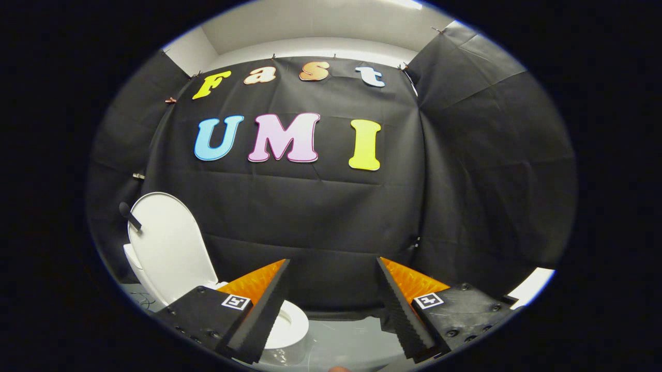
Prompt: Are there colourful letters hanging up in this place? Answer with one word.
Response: Yes

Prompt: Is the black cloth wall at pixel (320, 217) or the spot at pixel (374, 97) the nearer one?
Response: black cloth wall at pixel (320, 217)

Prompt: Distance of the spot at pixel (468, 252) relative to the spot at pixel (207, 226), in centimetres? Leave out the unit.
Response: 127.8

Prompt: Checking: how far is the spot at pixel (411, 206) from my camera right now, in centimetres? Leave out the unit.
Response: 81.3

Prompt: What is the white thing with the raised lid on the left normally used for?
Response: It looks like a toilet, which is normally used for going to the bathroom.

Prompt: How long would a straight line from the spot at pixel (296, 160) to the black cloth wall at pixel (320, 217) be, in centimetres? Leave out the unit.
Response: 33.2

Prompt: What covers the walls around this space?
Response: The walls are covered with black cloth.

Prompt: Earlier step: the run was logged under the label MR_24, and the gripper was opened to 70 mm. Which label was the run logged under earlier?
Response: The run was logged under the label MR_24.

